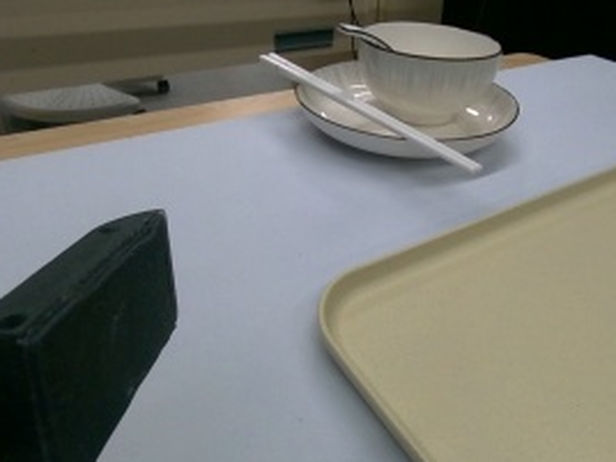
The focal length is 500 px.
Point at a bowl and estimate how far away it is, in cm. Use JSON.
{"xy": [430, 77], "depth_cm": 35.8}
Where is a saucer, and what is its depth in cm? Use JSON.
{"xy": [341, 127], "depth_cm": 34.4}
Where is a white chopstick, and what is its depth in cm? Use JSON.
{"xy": [444, 148], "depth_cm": 31.1}
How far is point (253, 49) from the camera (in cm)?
148.9
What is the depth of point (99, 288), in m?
0.067
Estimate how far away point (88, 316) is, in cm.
6.5
